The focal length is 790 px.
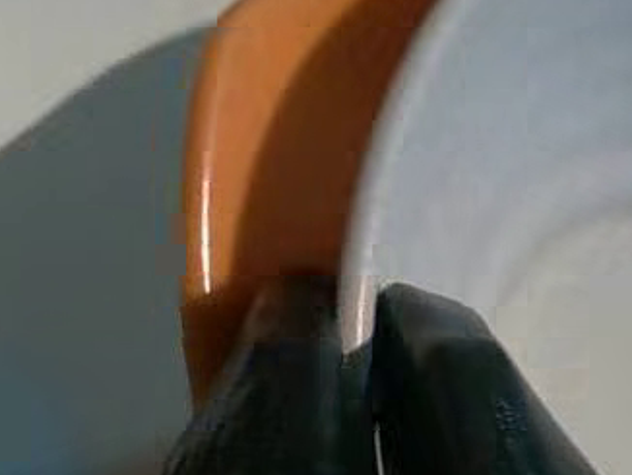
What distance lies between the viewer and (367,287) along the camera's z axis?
8.5cm

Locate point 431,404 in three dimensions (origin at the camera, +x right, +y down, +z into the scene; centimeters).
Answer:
(1.0, 1.5, 7.1)

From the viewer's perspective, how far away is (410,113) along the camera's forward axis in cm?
8.5

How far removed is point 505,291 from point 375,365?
5.7 cm

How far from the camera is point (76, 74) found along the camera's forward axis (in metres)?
0.185

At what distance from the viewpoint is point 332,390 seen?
72 millimetres

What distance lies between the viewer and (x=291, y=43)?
0.102 m

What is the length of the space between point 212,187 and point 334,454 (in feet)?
0.136

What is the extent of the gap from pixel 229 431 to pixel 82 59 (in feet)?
0.476

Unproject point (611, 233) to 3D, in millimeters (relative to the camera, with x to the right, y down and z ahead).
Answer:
(53, -1, 144)

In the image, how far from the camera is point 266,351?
0.243 ft

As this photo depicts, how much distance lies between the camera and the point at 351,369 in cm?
8.0

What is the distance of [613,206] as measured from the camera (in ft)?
0.472

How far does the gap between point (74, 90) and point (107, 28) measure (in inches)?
0.89

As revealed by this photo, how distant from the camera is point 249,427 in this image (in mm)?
65

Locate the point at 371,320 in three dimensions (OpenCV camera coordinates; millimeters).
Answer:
(6, 9, 86)

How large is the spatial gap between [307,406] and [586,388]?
8.8 cm
